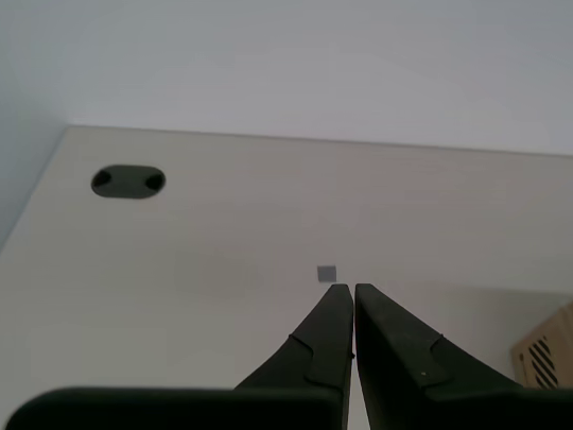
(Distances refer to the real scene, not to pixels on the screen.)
Measured point to point, the point at (x=456, y=2) and the point at (x=319, y=262) are 34.5 cm apart.
Of the point at (x=252, y=166) and the point at (x=56, y=308), the camera is closer to the point at (x=56, y=308).
The distance separating the point at (x=382, y=403) and the point at (x=56, y=308) is roughly 47.1 cm.
The point at (x=427, y=101) lies at a distance from the point at (x=252, y=166) of about 26.4 cm.
From the look of it, the point at (x=313, y=288) is 48.0 cm from the camera.
Looking through the camera, the point at (x=456, y=2) is about 48.3 cm away.
Comparing the point at (x=427, y=101) with the point at (x=382, y=403), the object at greater depth is the point at (x=427, y=101).
The point at (x=319, y=262) has a depth from the camera of 50.0 cm.
